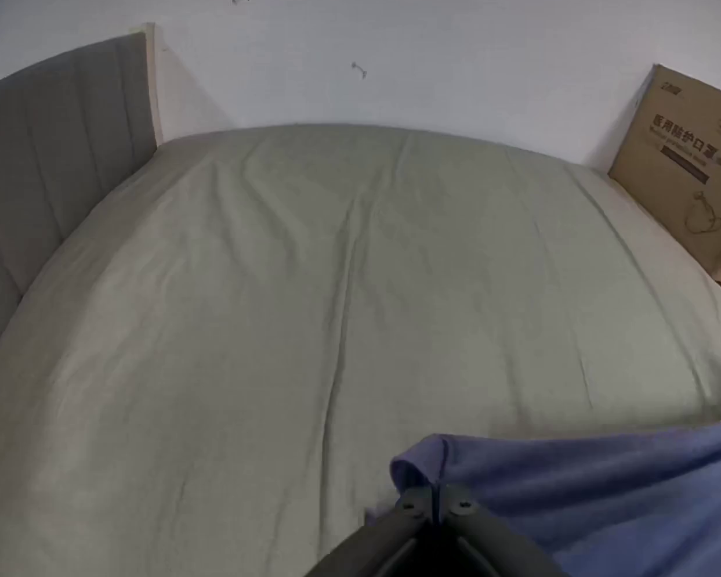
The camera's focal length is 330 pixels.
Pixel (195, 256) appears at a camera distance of 404 mm.
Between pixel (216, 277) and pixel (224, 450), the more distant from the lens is pixel (216, 277).
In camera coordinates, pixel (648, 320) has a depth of 352 mm.
